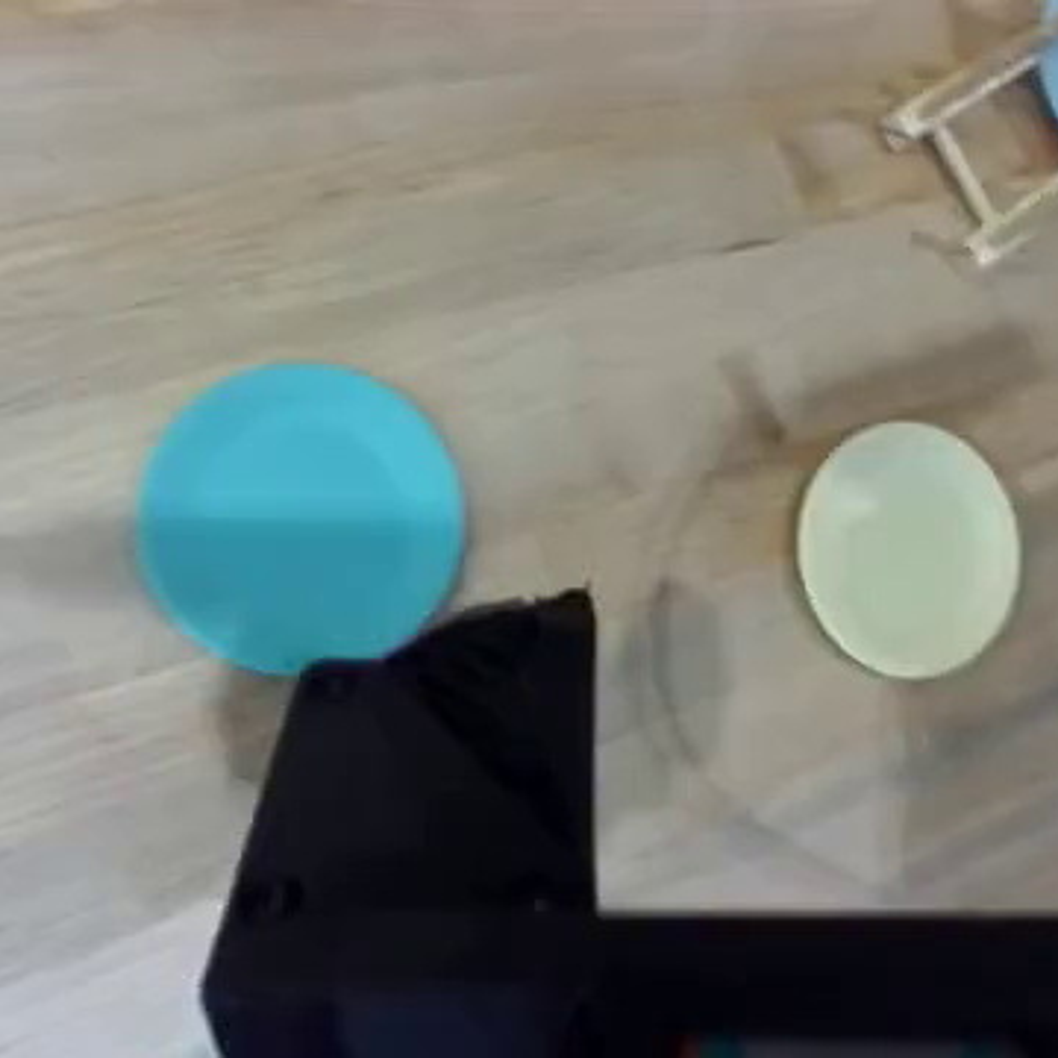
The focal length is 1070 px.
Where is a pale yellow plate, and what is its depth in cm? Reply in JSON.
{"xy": [909, 545], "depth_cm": 48.4}
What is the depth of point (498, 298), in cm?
43.1
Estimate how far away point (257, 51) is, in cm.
40.8
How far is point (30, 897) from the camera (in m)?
0.357
